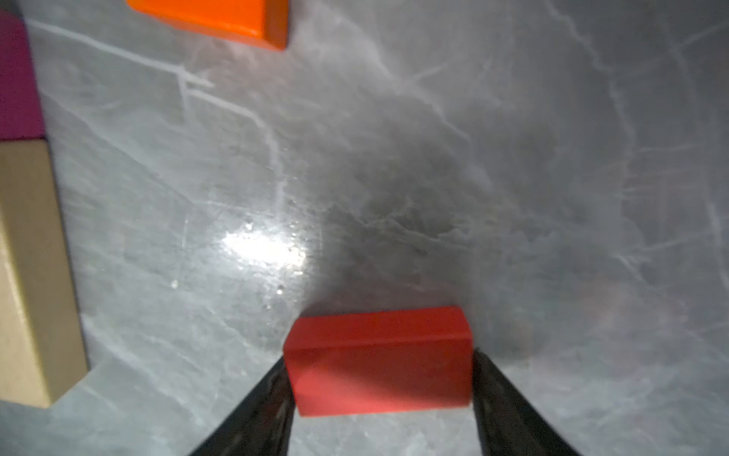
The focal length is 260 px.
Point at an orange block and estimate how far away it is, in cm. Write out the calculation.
Pixel: (383, 361)
Endpoints: (287, 369), (472, 355)
Span in the image = √((472 − 287)² + (369 − 355)²) = 186 px
Actual span ≈ 6.0 cm
Depth = focal length × actual span / span in the image = 260 × 6.0 / 186 = 8.4 cm
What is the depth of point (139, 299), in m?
0.094
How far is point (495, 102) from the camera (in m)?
0.072
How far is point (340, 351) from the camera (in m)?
0.081
